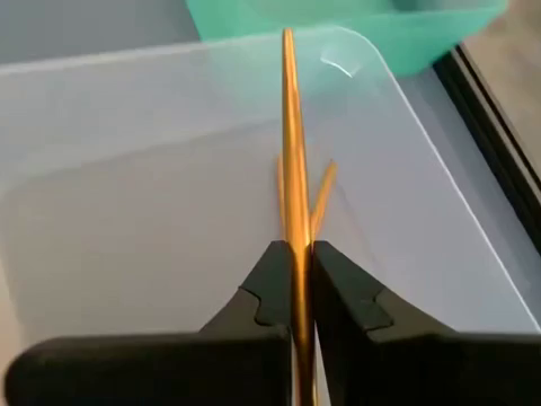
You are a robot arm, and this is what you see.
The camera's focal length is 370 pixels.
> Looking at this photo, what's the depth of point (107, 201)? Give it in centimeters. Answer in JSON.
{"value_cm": 17.5}
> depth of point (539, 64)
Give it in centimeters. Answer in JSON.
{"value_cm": 201.0}
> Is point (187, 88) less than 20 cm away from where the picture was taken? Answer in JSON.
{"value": true}
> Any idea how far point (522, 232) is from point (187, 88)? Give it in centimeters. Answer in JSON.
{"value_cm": 24.5}
